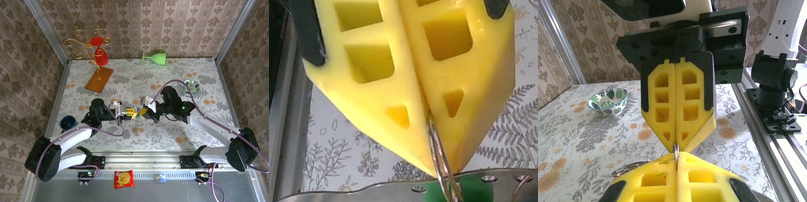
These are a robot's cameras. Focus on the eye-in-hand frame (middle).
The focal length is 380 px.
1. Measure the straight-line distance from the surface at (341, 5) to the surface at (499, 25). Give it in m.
Around 0.038 m
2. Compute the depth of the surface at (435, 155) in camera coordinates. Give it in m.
Around 0.084 m
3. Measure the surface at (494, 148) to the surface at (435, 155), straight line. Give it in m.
Around 0.237 m
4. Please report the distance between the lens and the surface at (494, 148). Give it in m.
Around 0.309 m
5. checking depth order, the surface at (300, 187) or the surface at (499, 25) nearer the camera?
The surface at (499, 25)
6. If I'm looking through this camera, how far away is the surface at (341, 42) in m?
Around 0.092 m
